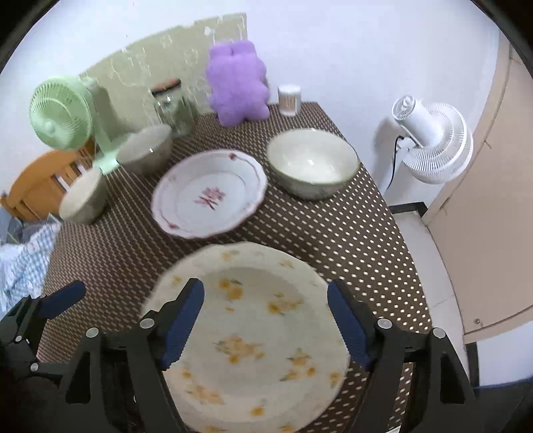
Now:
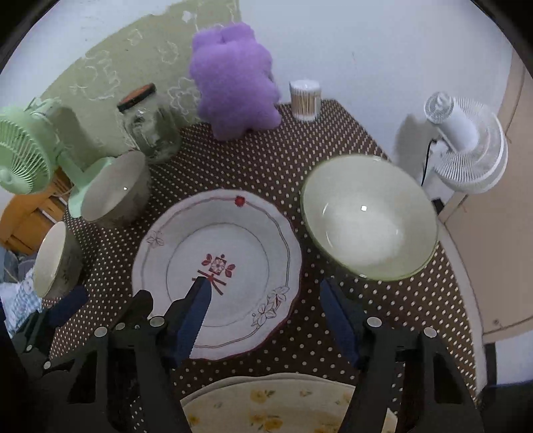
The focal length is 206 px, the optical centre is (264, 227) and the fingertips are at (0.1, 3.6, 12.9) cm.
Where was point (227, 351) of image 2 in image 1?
[210, 234]
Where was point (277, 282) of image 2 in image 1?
[249, 198]
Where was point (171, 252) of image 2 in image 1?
[181, 188]
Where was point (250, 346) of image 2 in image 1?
[226, 229]
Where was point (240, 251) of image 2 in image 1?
[228, 186]
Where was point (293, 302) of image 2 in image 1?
[257, 204]
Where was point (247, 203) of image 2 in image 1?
[237, 157]
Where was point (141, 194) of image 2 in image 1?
[166, 151]
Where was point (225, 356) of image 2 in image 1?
[208, 237]
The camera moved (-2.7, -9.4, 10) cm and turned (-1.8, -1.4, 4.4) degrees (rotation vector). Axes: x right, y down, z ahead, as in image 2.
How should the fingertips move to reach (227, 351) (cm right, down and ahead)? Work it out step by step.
Same point in image 1: (210, 234)
Lens distortion: too large to triangulate
Depth ~ 13.7 cm
Right of the camera ~ -2.9 cm
Down from the camera ~ 9.6 cm
Offset = (right, down, depth) - fingertips = (-2.9, 9.6, 13.7) - (0.1, 3.6, 12.9) = (-3.0, 6.0, 0.8) cm
Would the fingertips close on that exact spot? no
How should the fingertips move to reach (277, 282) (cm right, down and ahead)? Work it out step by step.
Same point in image 1: (249, 198)
Lens distortion: small
Corrected for the turn = (249, 198) rotated by (1.8, 1.4, -4.4) degrees = (252, 192)
Parallax in y = 192 - 282 = -90 px
Pixels from centre = 192 - 227 = -35 px
Depth = (focal length * move down - pixels from centre * move ahead) / parallax = (206 * (-9.4) - (-35) * 10) / (-90) = (-1936.4 - (-350)) / (-90) = -1586.4 / (-90) = 17.6 cm
Right of the camera ~ 1.1 cm
Down from the camera ~ 4.9 cm
Offset = (right, down, depth) - fingertips = (1.1, 4.9, 17.6) - (0.1, 3.6, 12.9) = (1.0, 1.3, 4.7) cm
Would the fingertips close on that exact spot? no
